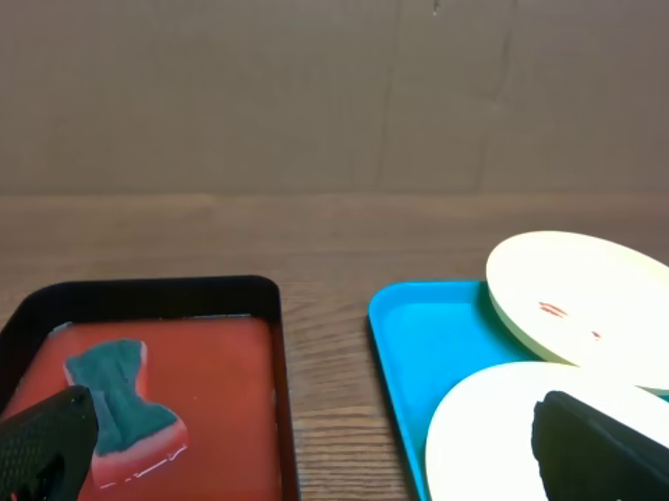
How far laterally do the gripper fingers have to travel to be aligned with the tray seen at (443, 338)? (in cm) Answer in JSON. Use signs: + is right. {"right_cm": 10}
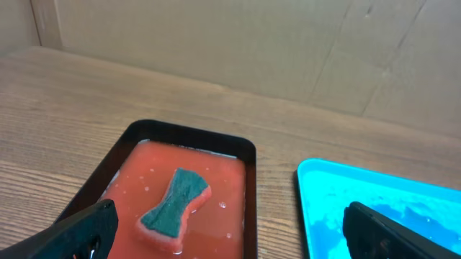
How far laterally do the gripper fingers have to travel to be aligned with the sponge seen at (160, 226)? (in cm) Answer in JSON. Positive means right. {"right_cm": -7}
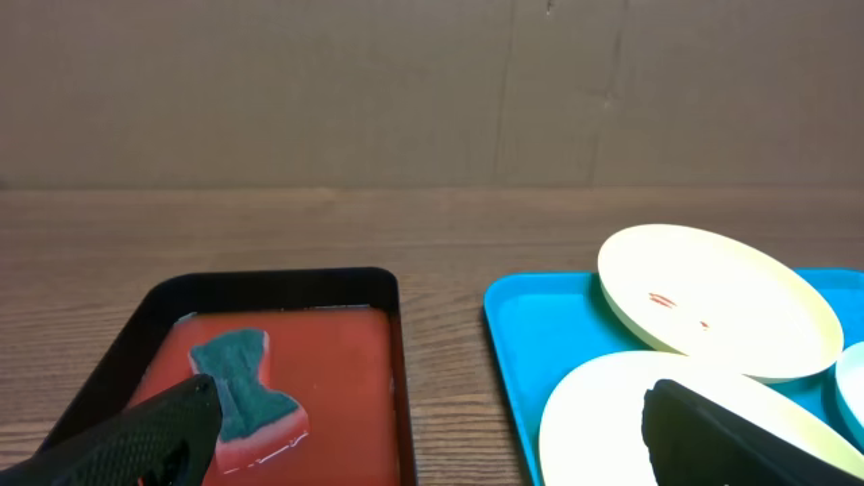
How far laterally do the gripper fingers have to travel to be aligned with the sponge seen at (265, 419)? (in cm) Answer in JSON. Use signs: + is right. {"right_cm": -10}
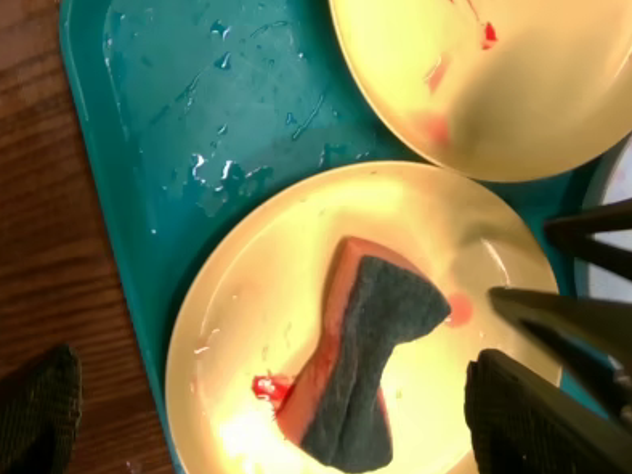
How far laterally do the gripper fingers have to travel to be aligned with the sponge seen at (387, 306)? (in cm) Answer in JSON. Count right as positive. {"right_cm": 5}
